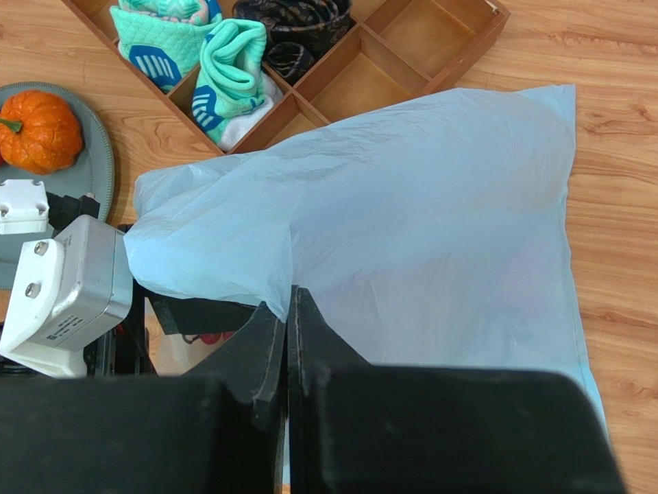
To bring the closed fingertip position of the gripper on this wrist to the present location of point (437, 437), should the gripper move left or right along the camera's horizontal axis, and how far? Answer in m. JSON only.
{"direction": "right", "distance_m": 0.023}

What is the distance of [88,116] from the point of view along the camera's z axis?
0.429m

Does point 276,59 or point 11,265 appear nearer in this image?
point 276,59

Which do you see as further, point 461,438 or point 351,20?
point 351,20

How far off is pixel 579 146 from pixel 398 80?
171 mm

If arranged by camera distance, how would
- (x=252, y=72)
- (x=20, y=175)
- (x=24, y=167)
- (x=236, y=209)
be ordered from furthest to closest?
(x=20, y=175), (x=24, y=167), (x=252, y=72), (x=236, y=209)

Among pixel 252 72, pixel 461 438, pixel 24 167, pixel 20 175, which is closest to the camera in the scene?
pixel 461 438

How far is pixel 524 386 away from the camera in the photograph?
0.035m

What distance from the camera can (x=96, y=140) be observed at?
16.77 inches

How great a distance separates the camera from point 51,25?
0.468 meters

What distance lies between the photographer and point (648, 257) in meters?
0.400

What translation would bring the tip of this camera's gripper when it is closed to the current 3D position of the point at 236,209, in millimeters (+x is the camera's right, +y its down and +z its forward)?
(-19, -30, 9)

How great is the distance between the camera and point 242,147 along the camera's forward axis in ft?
1.311

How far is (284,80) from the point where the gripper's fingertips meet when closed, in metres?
0.291

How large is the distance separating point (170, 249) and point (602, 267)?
1.257 feet

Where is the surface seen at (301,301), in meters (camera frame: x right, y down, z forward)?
(-0.008, 0.016, 0.129)

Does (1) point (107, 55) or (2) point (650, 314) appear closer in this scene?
(2) point (650, 314)

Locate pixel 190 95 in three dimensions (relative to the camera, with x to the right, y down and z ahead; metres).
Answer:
(-0.134, -0.146, 0.413)

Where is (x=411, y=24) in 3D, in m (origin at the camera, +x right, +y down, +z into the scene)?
(0.079, -0.215, 0.433)

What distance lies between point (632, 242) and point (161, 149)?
0.445 m

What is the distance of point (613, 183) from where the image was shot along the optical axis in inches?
16.08

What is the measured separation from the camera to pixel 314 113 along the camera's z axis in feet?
1.279

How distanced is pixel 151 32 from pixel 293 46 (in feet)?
0.408

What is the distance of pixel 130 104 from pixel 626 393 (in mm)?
536

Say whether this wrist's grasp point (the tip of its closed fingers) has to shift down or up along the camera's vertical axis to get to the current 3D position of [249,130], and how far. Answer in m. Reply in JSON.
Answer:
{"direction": "up", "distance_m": 0.123}

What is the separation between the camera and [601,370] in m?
0.392

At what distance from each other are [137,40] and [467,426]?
435 millimetres
